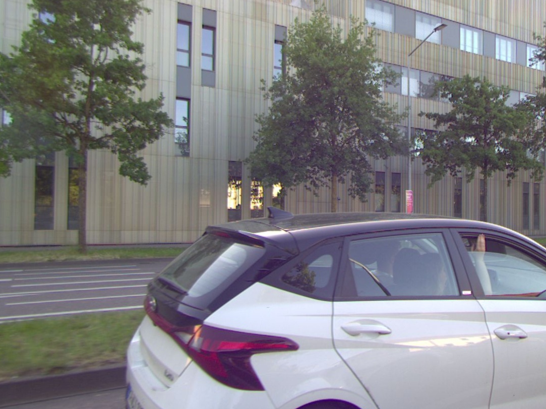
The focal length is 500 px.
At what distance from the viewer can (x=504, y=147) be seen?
27749 millimetres

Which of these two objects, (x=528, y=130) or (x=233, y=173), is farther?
(x=528, y=130)

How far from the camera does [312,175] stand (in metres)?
25.3

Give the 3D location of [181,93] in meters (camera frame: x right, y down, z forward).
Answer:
(-4.65, -5.58, 27.08)

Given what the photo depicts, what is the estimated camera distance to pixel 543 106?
30.5 metres

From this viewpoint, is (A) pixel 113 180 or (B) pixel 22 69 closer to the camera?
(B) pixel 22 69

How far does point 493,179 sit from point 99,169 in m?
27.4

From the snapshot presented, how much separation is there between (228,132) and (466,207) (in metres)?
18.5

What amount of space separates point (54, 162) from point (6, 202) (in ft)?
8.40

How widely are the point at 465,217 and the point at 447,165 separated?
799cm

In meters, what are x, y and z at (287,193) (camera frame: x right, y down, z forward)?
(0.92, -0.60, 29.40)

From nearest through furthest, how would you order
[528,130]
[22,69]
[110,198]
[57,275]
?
[57,275] → [22,69] → [110,198] → [528,130]

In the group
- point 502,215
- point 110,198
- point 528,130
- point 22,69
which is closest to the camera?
point 22,69

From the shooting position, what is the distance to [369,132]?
79.8ft

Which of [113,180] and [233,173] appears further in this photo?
[233,173]

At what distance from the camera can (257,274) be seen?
3.40 m

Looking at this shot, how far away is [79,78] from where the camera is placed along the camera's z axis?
2065 centimetres

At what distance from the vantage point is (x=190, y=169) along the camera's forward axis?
2716cm

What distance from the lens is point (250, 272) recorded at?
3405 mm

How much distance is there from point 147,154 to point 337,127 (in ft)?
33.7

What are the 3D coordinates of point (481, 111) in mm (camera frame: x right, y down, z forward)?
(10931, -4731, 24777)

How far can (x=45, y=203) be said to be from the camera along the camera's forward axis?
80.9 feet

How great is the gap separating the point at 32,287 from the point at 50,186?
52.1 ft
